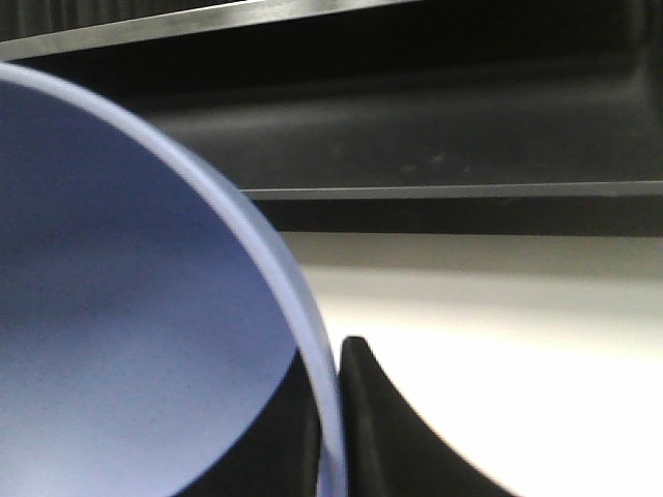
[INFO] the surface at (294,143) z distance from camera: 36.2 cm
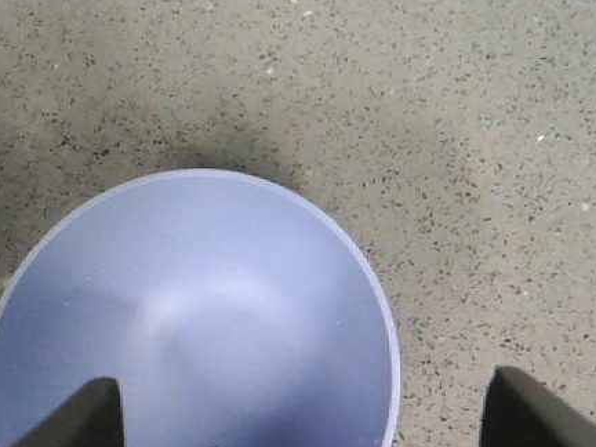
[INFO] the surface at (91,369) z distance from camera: 28.2 cm
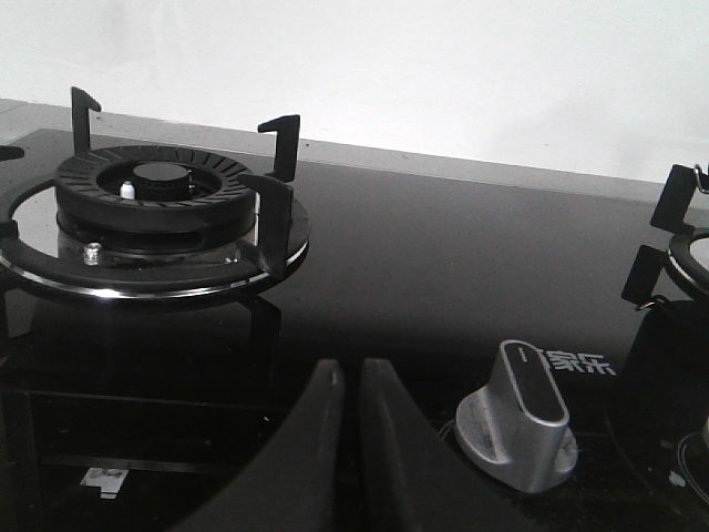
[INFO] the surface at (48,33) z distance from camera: 53.6 cm
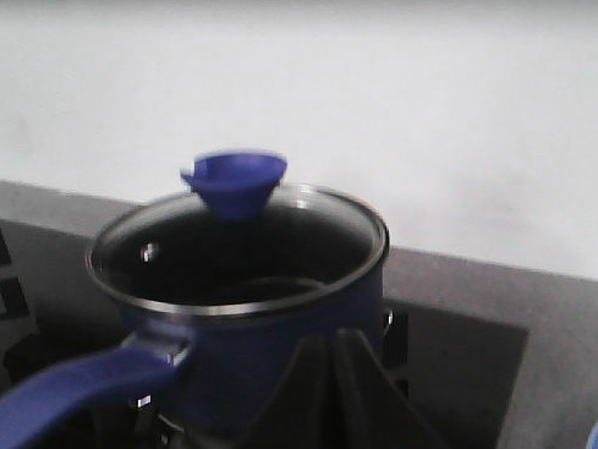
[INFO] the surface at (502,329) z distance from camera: 48.5 cm
